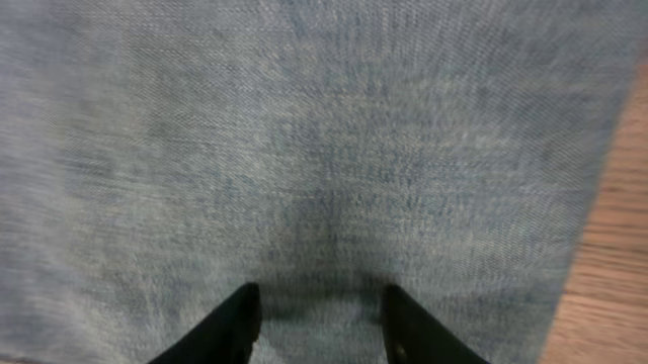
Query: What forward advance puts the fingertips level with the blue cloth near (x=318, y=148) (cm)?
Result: 2.0 cm
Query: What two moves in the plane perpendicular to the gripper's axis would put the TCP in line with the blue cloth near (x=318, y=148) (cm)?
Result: left: 0.1 cm, then up: 4.0 cm
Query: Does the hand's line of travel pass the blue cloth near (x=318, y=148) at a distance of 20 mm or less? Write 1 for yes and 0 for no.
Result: 0
